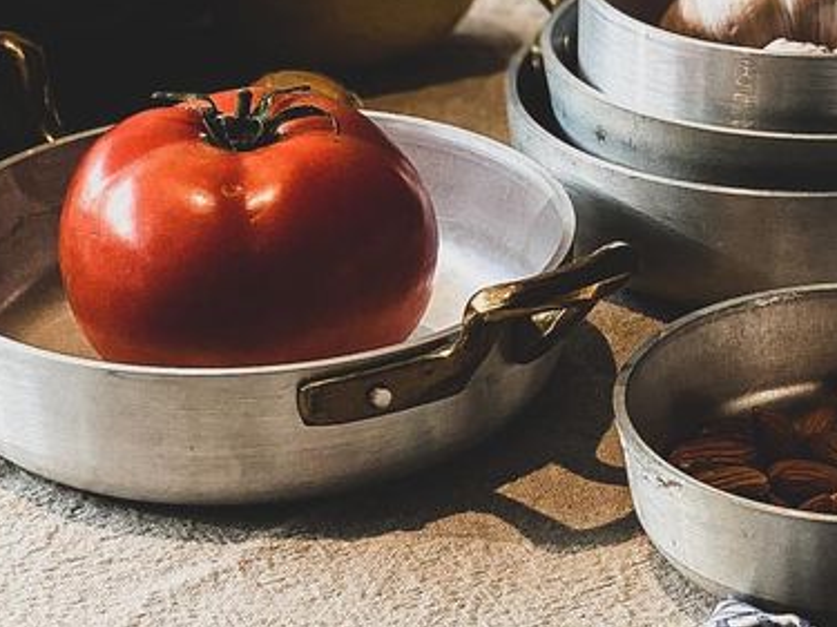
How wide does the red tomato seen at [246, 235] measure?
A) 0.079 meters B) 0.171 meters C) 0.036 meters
A
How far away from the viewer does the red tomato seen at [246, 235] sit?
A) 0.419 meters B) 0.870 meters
B
